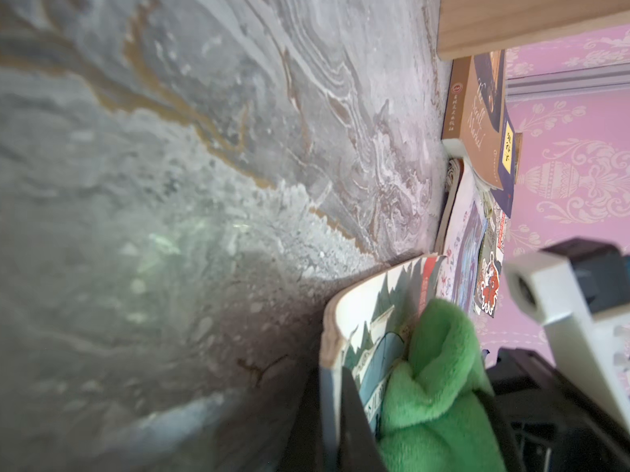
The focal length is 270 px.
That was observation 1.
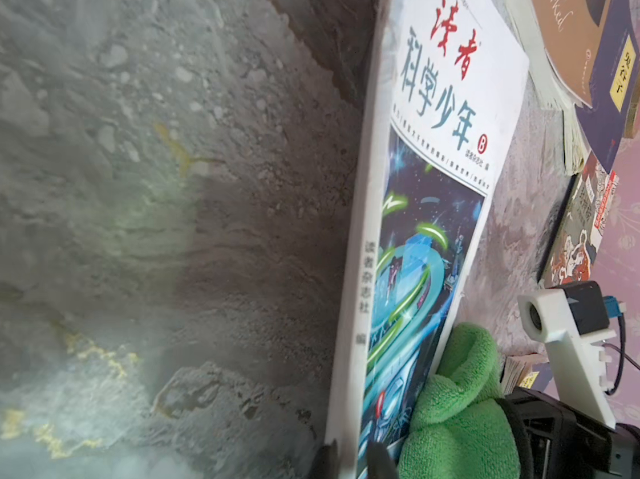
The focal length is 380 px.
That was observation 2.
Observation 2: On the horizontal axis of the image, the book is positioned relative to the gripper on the right.
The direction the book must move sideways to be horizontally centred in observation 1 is left.
